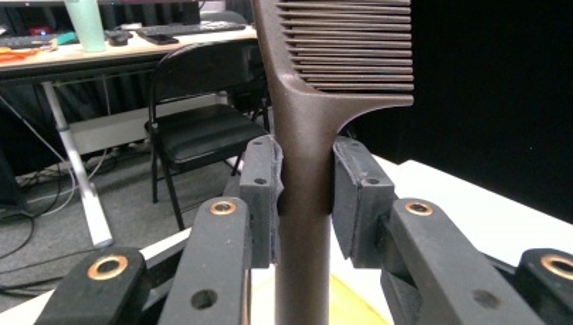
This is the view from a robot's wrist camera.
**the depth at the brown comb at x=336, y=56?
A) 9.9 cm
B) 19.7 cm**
A

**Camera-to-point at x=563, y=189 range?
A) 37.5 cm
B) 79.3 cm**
B

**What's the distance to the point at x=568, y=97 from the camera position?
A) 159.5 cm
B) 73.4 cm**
B

